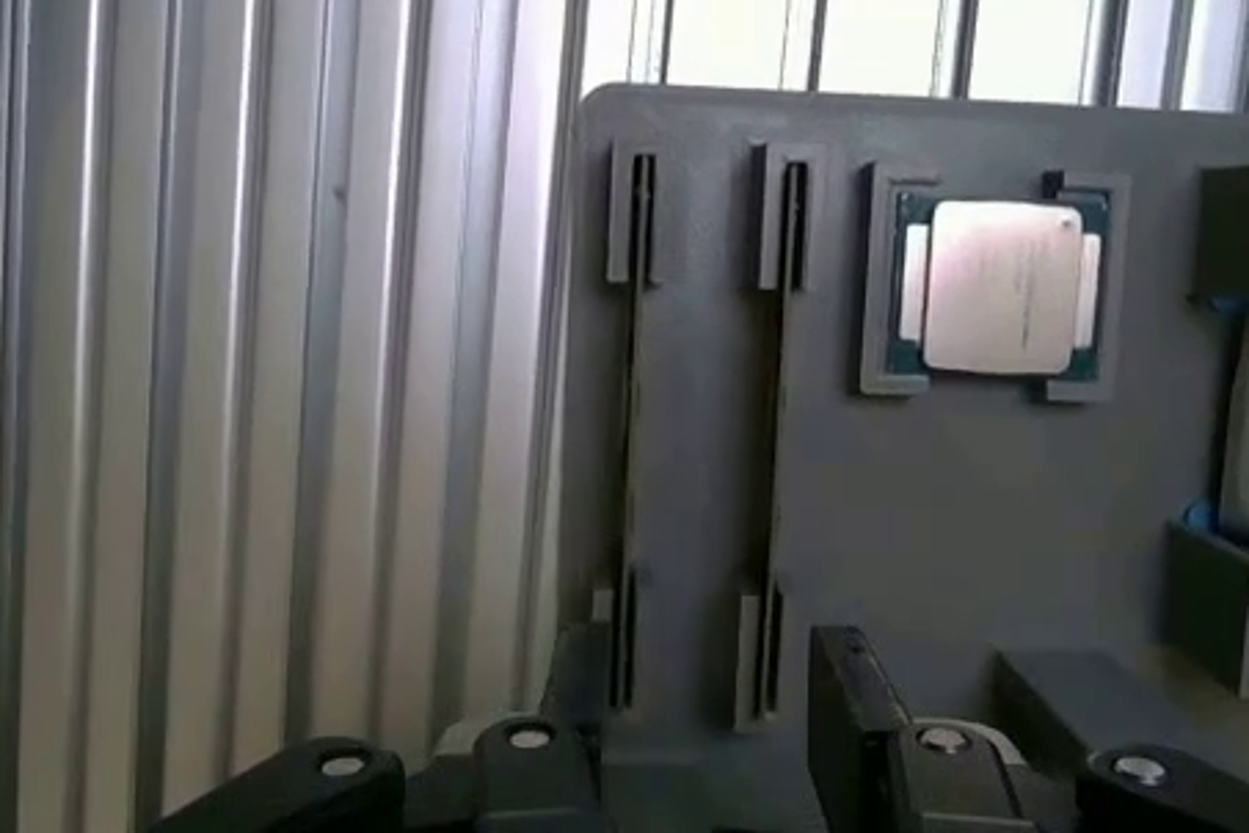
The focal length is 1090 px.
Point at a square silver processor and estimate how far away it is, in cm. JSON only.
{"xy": [1004, 290], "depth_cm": 26.7}
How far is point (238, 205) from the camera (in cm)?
28.3
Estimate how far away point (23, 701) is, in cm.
29.2
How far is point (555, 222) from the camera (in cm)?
28.5
